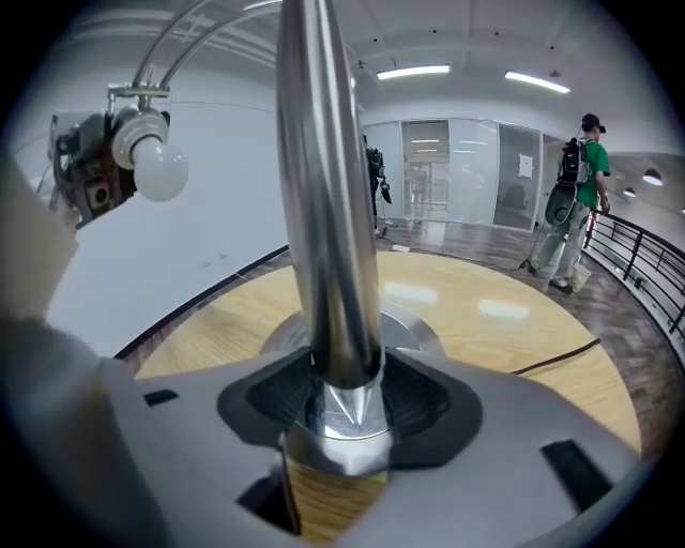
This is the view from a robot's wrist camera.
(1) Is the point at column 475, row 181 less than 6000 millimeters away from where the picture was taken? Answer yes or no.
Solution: Yes
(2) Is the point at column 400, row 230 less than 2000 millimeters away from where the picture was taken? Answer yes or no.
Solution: No
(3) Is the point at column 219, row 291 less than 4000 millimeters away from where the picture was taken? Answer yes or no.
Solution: Yes
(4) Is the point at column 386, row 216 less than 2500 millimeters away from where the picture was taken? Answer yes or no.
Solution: No
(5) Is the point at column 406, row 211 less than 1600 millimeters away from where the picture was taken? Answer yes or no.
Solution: No
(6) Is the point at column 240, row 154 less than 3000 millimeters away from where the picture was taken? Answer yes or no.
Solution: Yes
